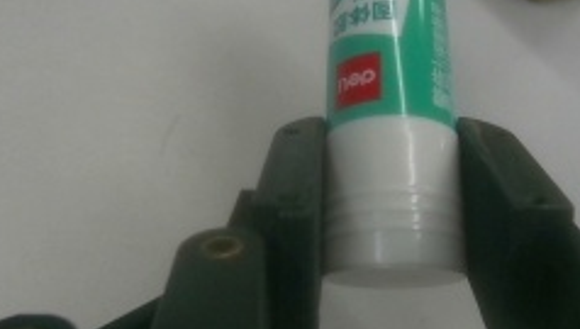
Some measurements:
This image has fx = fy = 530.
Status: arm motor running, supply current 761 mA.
How much distance separates the camera from point <188, 28>? [cm] Just the number.
Answer: 18
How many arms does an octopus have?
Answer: An octopus has eight arms.
Is point <486, 81> nearer the camera than point <366, 254>, or is it the reverse?
Answer: point <366, 254>
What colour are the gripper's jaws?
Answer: Dark grey or black
How far does the camera sit from the glue stick at <391, 15>? [cm] Just the number.
Answer: 9
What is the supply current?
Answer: 761 mA
Determine the distance from point <113, 32> to the glue stick at <391, 15>. [cm] Just the number.
Answer: 12
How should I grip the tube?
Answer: Gently but firmly, around its sides
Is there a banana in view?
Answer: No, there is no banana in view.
